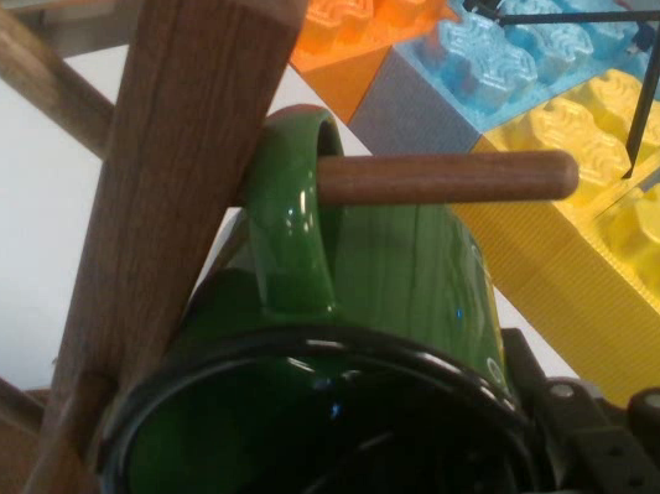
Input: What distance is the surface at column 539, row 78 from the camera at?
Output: 40.6 inches
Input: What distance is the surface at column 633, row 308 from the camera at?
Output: 32.6 inches
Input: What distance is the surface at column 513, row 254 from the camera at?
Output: 36.3 inches
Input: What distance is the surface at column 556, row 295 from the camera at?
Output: 35.2 inches
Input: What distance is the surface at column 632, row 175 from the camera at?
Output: 37.8 inches
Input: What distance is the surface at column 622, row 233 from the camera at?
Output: 33.3 inches
